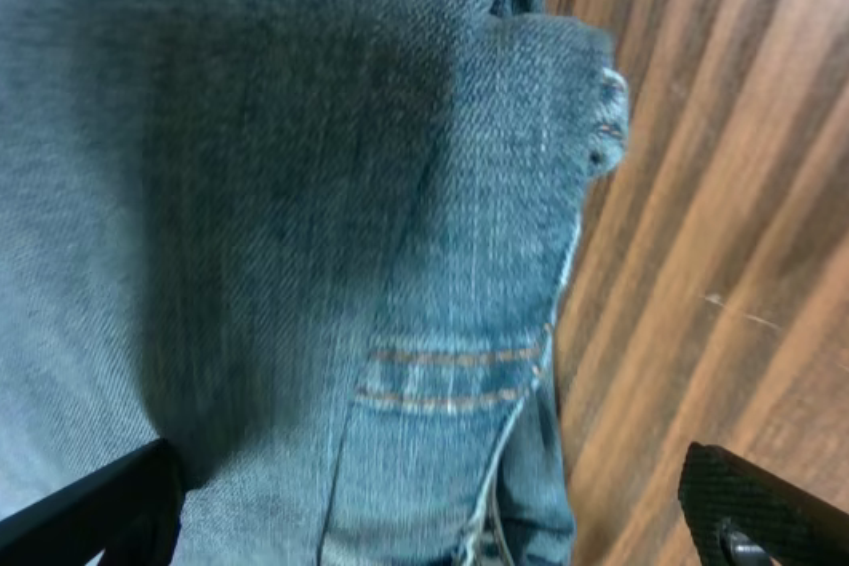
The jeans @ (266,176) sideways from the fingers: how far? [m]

0.023m left.

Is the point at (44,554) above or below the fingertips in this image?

Below.

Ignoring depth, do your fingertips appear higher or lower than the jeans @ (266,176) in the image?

Lower.

